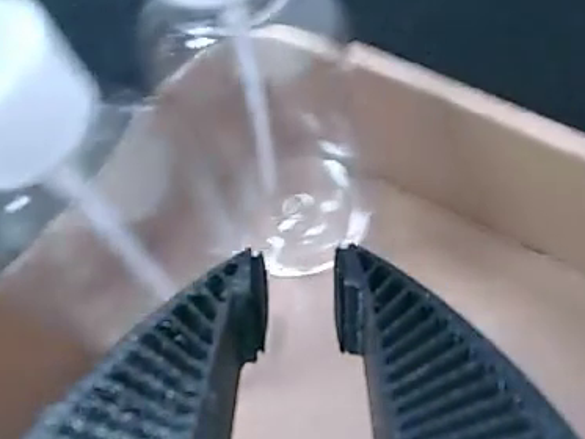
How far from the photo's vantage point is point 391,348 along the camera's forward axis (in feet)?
0.35

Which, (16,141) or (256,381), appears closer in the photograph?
(16,141)

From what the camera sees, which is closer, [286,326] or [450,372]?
[450,372]

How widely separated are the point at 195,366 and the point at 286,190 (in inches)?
4.39

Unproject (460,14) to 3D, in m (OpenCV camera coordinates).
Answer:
(0.057, -0.069, 0.234)

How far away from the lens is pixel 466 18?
0.23 meters

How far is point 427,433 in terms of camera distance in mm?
91

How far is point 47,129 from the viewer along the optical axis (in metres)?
0.12

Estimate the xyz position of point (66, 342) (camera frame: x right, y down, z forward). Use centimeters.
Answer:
(-5.9, 3.2, 19.4)

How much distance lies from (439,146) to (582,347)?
6.3cm

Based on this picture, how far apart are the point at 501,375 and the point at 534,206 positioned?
91 millimetres

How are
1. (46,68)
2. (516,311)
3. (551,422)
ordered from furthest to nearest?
1. (516,311)
2. (46,68)
3. (551,422)

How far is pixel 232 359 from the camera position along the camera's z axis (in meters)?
0.11

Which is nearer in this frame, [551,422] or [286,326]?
[551,422]

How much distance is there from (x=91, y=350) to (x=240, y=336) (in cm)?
9.3

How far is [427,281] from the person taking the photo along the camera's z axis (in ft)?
0.65

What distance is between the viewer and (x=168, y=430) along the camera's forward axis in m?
0.09

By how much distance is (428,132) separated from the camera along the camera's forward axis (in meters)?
0.18

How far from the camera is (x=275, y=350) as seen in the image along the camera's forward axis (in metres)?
0.20

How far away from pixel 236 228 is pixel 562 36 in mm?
121

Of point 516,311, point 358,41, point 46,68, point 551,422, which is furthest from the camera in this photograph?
point 358,41

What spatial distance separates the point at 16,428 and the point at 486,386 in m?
0.14

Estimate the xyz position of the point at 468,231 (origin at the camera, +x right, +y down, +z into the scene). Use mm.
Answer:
(51, 3, 202)
